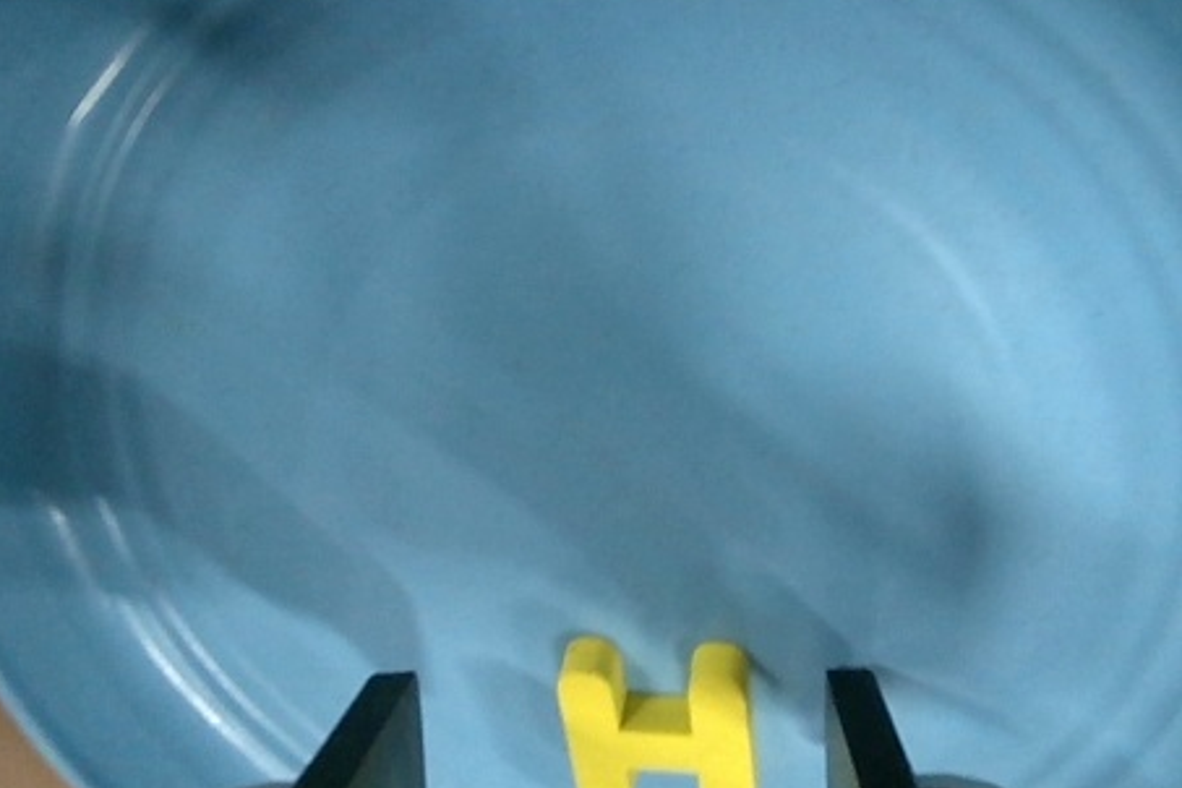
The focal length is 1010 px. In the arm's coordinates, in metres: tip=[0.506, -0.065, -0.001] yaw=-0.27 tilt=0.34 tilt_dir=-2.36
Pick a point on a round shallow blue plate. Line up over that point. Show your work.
Round shallow blue plate: pixel (507, 186)
Going straight down, the gripper lands at: (623, 708)
Gap right in the image ≈ -0.012 m
Gap up in the image ≈ 0.087 m
Image right, in the arm's axes = (cos(yaw), sin(yaw)) = (cos(-0.27), sin(-0.27)) = (0.964, -0.267)
Image up, in the arm's axes = (-sin(yaw), cos(yaw)) = (0.267, 0.964)
Move = gap right * image right + gap up * image up = -0.012 * (0.964, -0.267) + 0.087 * (0.267, 0.964) = (0.012, 0.087) m
Goal = tip + move = (0.506, -0.065) + (0.012, 0.087) = (0.518, 0.022) m
Distance to move = sqrt(0.012^2 + 0.087^2) = 0.088 m
Lined up already (within 0.02 m)? 0.088 >= 0.02, so no
